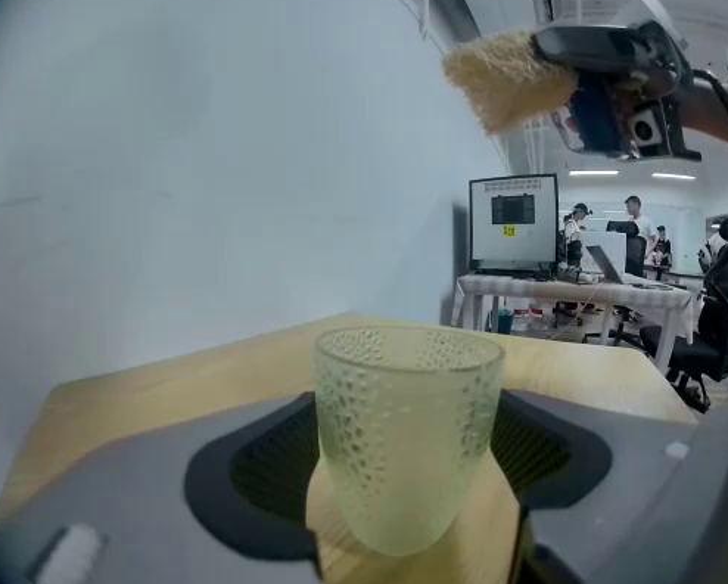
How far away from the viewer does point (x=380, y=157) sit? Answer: 0.641 m
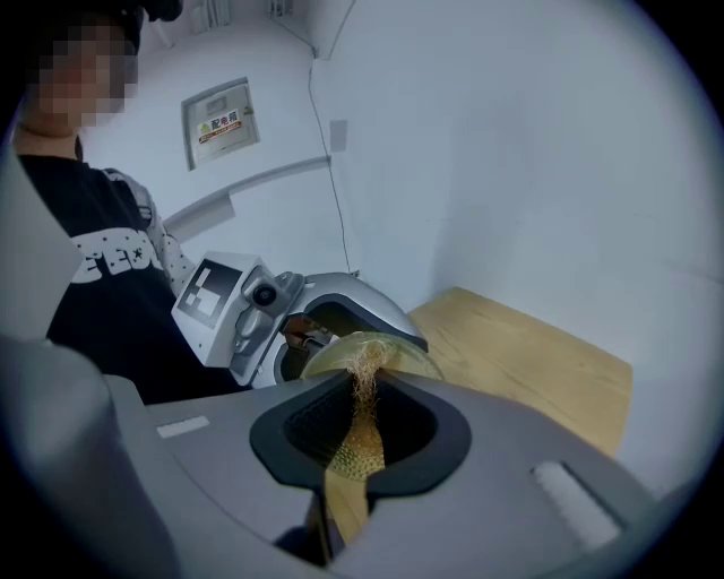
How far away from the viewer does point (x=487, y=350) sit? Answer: 0.343 m
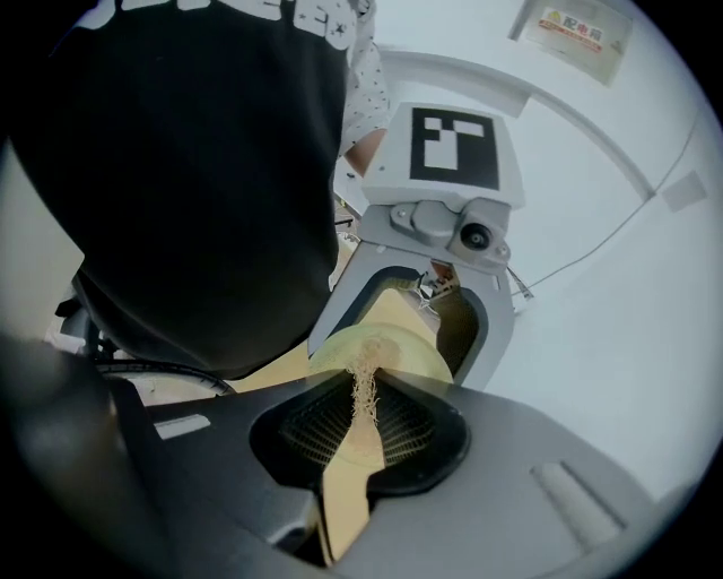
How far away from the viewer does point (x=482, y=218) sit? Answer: 0.086 m
